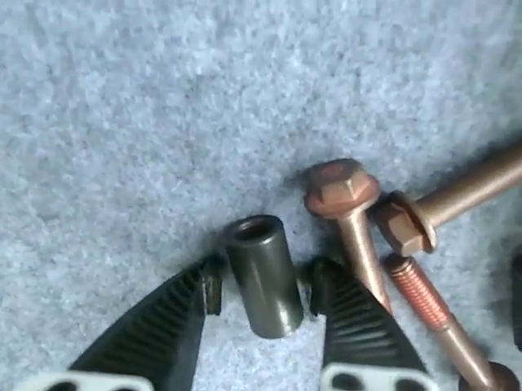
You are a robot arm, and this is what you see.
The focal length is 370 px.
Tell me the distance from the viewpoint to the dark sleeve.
11.9 cm
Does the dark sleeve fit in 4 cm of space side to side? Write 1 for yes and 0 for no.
1
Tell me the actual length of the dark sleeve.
4.2 cm
